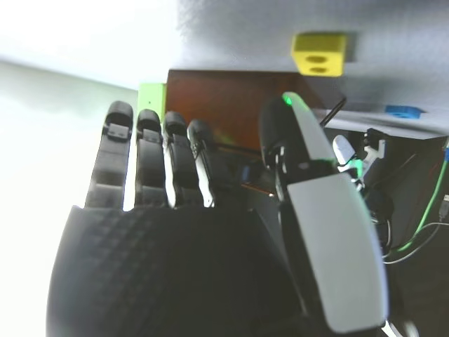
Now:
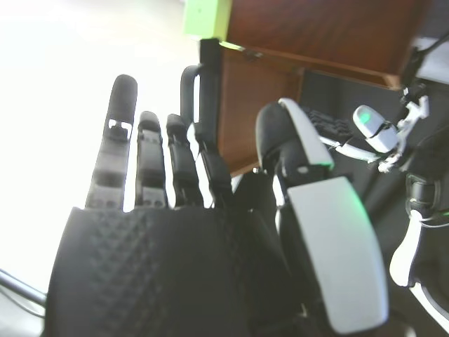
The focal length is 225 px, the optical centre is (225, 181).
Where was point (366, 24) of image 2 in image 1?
[255, 122]
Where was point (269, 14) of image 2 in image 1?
[191, 117]
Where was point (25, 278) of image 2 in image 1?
out of view
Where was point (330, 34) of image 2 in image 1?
[233, 129]
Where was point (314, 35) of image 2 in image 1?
[222, 131]
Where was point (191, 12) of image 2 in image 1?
[144, 105]
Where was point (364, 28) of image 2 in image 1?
[254, 125]
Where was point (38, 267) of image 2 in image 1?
out of view
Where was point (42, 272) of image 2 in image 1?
out of view
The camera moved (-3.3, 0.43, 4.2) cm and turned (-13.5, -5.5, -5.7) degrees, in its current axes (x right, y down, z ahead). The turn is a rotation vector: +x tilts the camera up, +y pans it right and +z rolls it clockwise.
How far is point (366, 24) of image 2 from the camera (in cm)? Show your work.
Same point in image 1: (255, 122)
Lens distortion: too large to triangulate
Estimated depth ≈ 12.0 cm
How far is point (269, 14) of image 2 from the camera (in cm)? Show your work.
Same point in image 1: (191, 117)
Lens distortion: too large to triangulate
Estimated depth ≈ 14.2 cm
